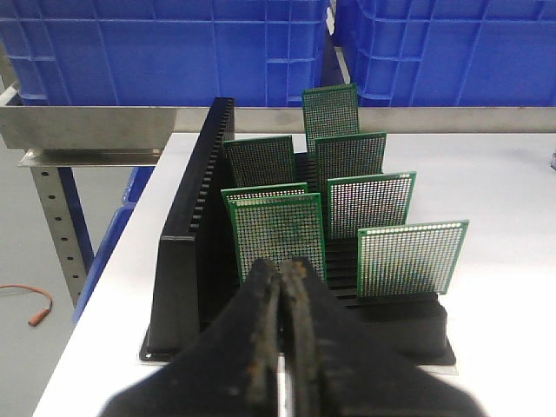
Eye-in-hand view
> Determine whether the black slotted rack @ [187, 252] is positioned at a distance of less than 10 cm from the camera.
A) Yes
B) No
B
